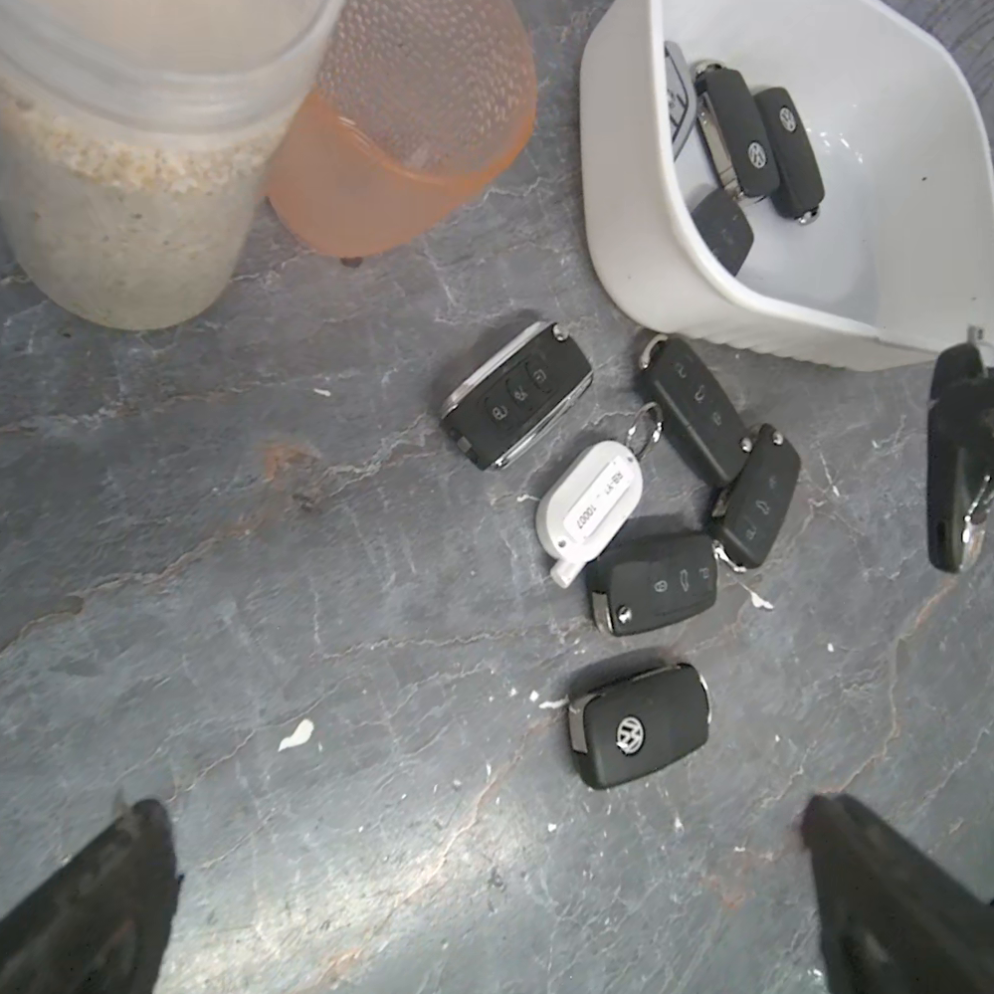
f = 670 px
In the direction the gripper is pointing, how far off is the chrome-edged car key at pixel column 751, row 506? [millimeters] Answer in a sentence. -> Ignoring sideways offset, the chrome-edged car key at pixel column 751, row 506 is ahead of the fingertips along the gripper's pointing direction by 198 mm.
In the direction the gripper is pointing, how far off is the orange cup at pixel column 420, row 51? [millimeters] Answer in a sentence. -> Ignoring sideways offset, the orange cup at pixel column 420, row 51 is ahead of the fingertips along the gripper's pointing direction by 181 mm.
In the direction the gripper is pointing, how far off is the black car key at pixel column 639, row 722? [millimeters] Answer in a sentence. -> Ignoring sideways offset, the black car key at pixel column 639, row 722 is ahead of the fingertips along the gripper's pointing direction by 122 mm.
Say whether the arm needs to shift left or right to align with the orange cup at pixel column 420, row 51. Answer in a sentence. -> Horizontally, the orange cup at pixel column 420, row 51 is offset from the gripper to the left.
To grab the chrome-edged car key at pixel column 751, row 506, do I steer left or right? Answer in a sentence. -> Relative to the gripper, the chrome-edged car key at pixel column 751, row 506 is on the right.
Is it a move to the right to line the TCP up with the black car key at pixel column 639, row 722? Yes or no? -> yes
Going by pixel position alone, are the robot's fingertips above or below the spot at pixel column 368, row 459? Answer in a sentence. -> The robot's fingertips appear below the spot at pixel column 368, row 459 in the photo.
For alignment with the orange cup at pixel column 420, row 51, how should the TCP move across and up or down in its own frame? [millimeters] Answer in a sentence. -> The gripper should go 21 mm to the left and 98 mm up.
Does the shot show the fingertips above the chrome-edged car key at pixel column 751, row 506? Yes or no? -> No.
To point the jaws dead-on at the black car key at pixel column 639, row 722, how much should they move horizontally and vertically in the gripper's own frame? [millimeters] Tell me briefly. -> Move 58 mm to the right and 115 mm down.
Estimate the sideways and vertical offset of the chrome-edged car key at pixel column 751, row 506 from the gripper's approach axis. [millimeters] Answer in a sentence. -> The gripper should go 120 mm to the right and 71 mm down.
